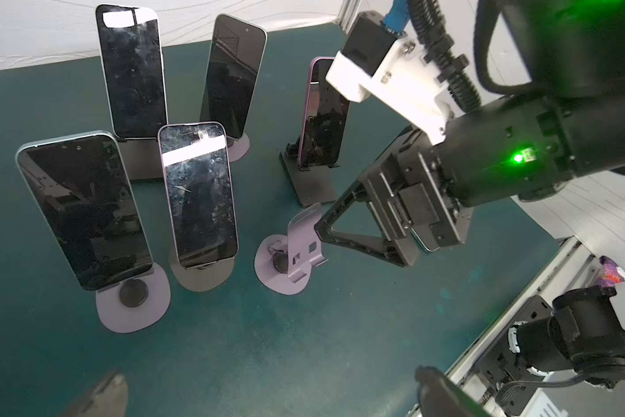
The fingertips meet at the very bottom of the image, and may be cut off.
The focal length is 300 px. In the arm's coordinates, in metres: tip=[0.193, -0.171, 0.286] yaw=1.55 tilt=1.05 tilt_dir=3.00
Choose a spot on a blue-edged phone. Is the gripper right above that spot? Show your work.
Blue-edged phone: at (83, 211)
Spot straight below the gripper: (211, 412)
Gap right in the image ≈ -0.133 m
Gap up in the image ≈ 0.138 m
Image right, in the arm's axes = (cos(yaw), sin(yaw)) = (cos(1.55), sin(1.55)) = (0.021, 1.000)
Image up, in the arm's axes = (-sin(yaw), cos(yaw)) = (-1.000, 0.021)
Move = gap right · image right + gap up · image up = -0.133 · (0.021, 1.000) + 0.138 · (-1.000, 0.021) = (-0.141, -0.130) m
New position = tip + move = (0.193, -0.171) + (-0.141, -0.130) = (0.052, -0.301) m
Length of the move = √((-0.141)² + (-0.130)²) = 0.192 m
Lined up (within 0.02 m)? 0.192 ≥ 0.02, so no
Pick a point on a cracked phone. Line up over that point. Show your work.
Cracked phone: at (197, 193)
Spot straight below the gripper: (211, 412)
Gap right in the image ≈ -0.041 m
Gap up in the image ≈ 0.190 m
Image right, in the arm's axes = (cos(yaw), sin(yaw)) = (cos(1.55), sin(1.55)) = (0.021, 1.000)
Image up, in the arm's axes = (-sin(yaw), cos(yaw)) = (-1.000, 0.021)
Move = gap right · image right + gap up · image up = -0.041 · (0.021, 1.000) + 0.190 · (-1.000, 0.021) = (-0.191, -0.037) m
New position = tip + move = (0.193, -0.171) + (-0.191, -0.037) = (0.002, -0.208) m
Length of the move = √((-0.191)² + (-0.037)²) = 0.195 m
Lined up to begin with (within 0.02 m)? 0.195 ≥ 0.02, so no
